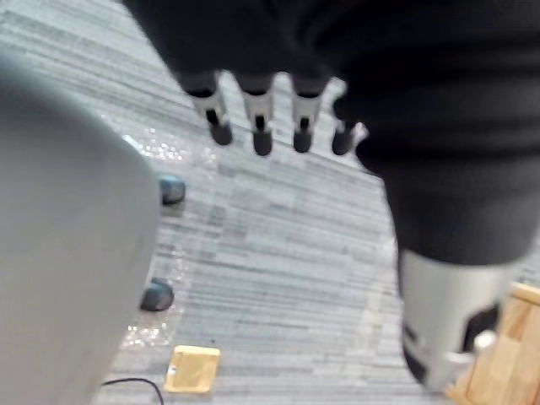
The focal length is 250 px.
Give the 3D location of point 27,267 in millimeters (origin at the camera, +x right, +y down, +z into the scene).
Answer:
(-112, 26, 113)

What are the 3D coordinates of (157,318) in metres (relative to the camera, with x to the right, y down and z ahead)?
(-0.278, 0.253, 0.588)

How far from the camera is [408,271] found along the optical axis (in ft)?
0.233

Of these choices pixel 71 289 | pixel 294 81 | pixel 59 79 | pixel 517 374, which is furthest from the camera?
pixel 517 374

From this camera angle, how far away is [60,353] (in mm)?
147

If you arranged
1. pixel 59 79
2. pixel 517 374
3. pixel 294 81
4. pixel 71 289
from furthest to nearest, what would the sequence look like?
pixel 517 374, pixel 59 79, pixel 71 289, pixel 294 81

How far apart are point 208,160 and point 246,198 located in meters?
0.127

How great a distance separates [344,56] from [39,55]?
68.7cm

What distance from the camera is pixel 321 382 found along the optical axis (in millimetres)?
749

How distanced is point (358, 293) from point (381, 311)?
11.3cm

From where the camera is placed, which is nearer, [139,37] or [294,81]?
[294,81]

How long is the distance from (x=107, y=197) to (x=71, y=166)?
1.37 inches

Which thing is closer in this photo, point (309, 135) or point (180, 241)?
point (309, 135)

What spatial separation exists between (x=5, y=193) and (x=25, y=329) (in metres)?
0.070

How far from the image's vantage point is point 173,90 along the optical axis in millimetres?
557

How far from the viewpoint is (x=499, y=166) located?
0.153ft

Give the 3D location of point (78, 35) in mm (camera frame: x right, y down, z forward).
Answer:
(-394, -343, 498)

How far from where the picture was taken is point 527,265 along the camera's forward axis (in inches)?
39.75

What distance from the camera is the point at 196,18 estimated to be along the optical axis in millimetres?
74

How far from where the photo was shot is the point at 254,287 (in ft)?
2.157

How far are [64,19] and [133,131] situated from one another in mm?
237

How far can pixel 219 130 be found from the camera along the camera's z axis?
0.551 ft
